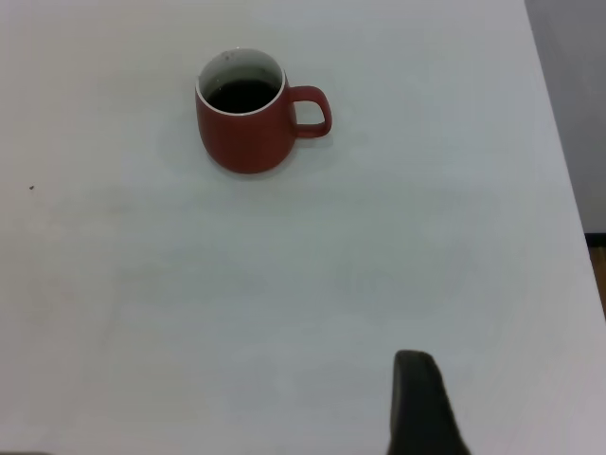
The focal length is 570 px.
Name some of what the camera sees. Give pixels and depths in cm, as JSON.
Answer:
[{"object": "cup", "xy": [248, 115], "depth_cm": 49.1}]

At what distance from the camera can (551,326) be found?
49.6 centimetres

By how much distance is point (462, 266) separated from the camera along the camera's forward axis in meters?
0.523

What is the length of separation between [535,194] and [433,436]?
1.703 feet

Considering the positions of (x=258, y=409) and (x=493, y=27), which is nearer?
(x=258, y=409)

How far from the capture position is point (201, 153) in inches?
22.97

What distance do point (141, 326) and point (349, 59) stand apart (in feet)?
1.211

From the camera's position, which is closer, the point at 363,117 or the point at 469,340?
the point at 469,340

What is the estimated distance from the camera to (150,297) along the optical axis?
0.507m

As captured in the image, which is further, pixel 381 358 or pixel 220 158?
pixel 220 158

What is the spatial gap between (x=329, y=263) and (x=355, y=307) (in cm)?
4.8

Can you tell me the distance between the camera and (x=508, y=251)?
531 millimetres

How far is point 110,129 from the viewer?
1.961 feet

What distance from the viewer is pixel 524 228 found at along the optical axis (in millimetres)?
543

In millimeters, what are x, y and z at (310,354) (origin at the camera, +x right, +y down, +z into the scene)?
(10, 102, 482)

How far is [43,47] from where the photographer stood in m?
0.654

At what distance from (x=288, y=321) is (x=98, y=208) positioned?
0.215 meters

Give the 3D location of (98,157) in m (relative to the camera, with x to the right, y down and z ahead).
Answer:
(-0.200, -0.075, 0.580)
